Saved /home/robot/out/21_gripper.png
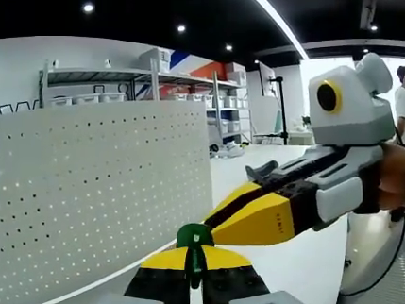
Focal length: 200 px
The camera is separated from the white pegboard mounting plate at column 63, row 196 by 0.28 metres.
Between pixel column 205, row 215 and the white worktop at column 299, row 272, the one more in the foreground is the white worktop at column 299, row 272.
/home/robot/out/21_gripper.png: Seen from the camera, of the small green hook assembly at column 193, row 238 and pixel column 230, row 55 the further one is pixel column 230, row 55.
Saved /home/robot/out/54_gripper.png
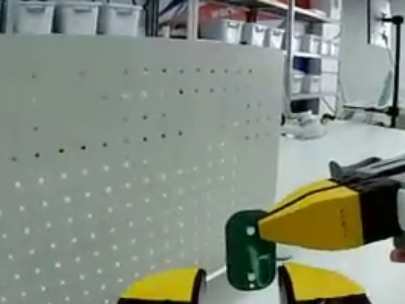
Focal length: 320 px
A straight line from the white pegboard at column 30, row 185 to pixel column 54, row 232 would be 0.06 metres long.
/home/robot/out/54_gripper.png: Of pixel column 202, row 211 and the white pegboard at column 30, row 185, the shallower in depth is the white pegboard at column 30, row 185.
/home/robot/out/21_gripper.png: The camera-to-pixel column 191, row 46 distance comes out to 4.00 metres.
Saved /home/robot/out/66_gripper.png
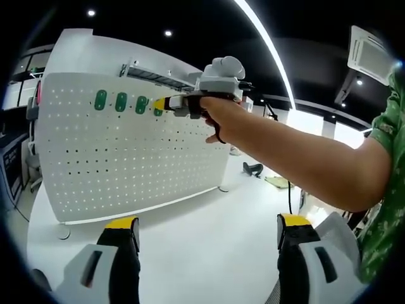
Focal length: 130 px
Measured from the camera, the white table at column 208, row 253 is 0.27 metres away.
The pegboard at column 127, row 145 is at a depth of 0.28 metres.
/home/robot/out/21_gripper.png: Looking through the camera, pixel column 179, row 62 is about 3.84 metres away.
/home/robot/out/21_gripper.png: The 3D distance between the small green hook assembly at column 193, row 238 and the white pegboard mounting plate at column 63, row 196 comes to 0.29 metres.
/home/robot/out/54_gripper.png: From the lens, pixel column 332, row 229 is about 0.13 metres away.
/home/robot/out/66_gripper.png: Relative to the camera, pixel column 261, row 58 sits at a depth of 2.39 metres.
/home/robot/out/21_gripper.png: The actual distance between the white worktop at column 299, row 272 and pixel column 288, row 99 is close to 5.79 metres.
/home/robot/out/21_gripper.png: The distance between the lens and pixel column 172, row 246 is 0.48 metres.
